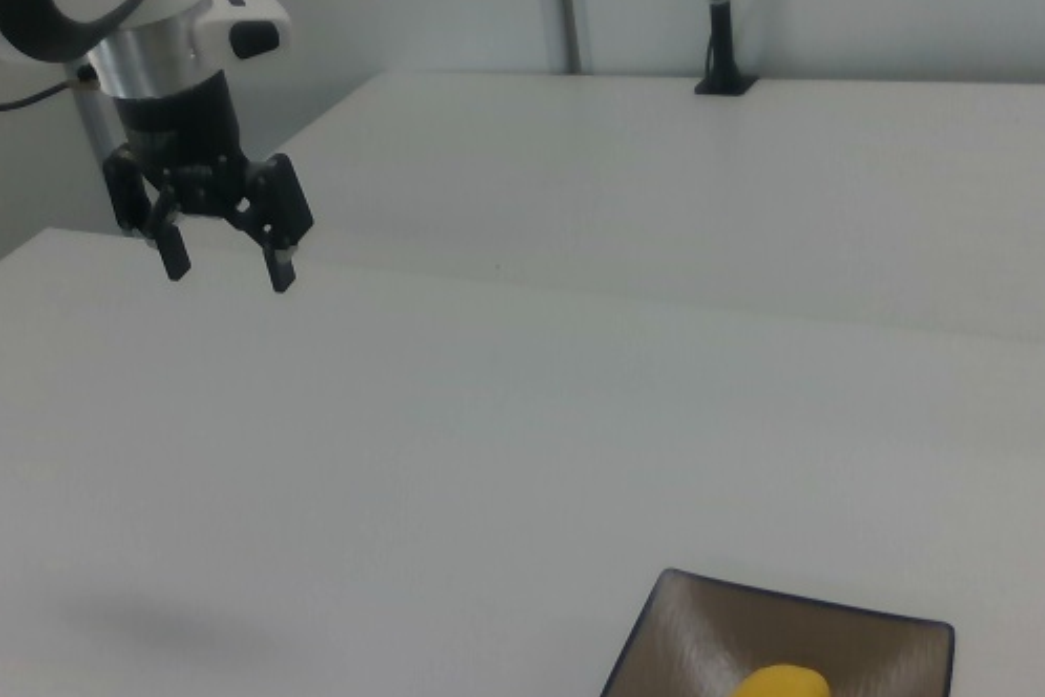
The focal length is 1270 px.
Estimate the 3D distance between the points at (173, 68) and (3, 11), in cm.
13.6
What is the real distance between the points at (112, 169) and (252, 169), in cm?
11.3
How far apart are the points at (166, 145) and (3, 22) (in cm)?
16.6
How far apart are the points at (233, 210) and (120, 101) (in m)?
0.104
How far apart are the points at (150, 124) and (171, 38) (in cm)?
6.4
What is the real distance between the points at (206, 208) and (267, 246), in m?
0.051
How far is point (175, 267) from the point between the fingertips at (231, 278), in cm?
4.5
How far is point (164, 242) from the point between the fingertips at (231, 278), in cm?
5.5
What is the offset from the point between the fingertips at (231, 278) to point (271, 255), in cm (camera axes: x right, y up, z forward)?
3.6, 1.4, -4.5
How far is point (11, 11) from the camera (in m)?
0.687
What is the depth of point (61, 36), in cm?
70.8
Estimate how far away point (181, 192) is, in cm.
89.6
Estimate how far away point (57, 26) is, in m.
0.701
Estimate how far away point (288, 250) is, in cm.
91.1
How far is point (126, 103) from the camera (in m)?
0.840
